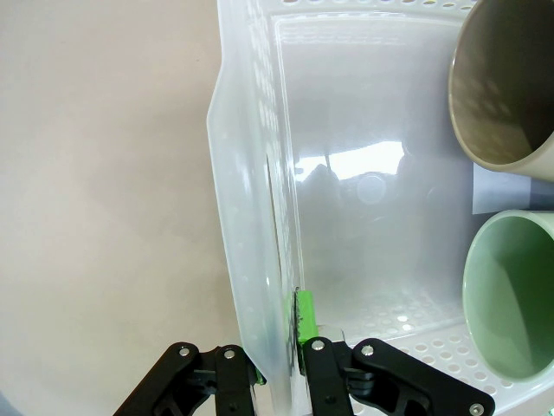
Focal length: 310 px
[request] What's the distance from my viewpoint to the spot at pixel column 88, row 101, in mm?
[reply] The camera is 159 mm from the spot at pixel column 88, row 101.
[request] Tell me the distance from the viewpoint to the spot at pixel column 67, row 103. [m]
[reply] 0.159 m from the camera.
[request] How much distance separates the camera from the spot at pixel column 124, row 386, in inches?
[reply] It's about 8.6 in away.
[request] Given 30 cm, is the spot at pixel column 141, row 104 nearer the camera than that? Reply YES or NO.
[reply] YES
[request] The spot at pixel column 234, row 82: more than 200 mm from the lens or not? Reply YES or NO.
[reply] NO
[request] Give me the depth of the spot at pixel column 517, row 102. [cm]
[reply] Depth: 13.5 cm.
